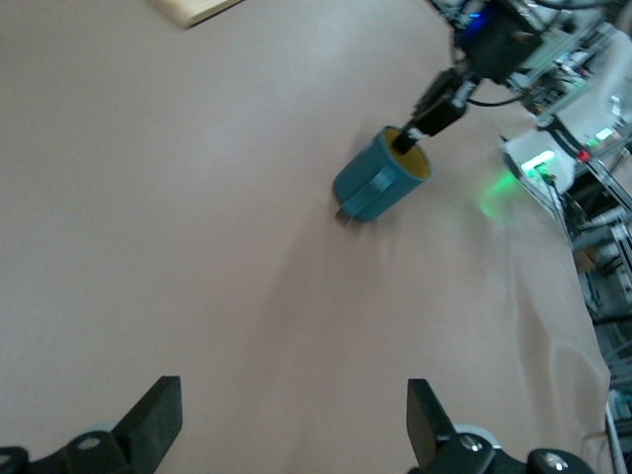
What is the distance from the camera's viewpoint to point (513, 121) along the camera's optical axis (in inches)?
51.28

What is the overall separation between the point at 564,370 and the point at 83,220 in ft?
2.27

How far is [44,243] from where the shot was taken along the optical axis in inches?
10.24

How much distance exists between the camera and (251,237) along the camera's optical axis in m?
0.37

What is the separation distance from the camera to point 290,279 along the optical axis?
1.221 ft

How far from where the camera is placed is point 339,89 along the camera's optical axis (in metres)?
0.64

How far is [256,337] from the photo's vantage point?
31.9 centimetres

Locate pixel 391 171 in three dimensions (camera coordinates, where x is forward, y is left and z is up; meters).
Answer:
(0.419, -0.079, 0.077)

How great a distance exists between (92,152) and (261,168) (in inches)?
6.60

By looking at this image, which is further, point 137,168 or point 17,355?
point 137,168

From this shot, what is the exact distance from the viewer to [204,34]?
1.626 feet

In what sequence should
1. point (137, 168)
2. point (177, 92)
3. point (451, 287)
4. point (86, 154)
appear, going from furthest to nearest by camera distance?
point (451, 287) > point (177, 92) > point (137, 168) > point (86, 154)

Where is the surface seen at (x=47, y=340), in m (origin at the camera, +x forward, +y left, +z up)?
(0.234, 0.167, -0.061)

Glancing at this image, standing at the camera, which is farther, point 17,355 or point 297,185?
point 297,185

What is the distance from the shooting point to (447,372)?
43.8cm

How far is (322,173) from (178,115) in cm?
18.4

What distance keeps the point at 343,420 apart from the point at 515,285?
0.47m

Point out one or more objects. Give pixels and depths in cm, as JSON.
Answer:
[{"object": "cup", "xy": [380, 178], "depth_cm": 42.6}]
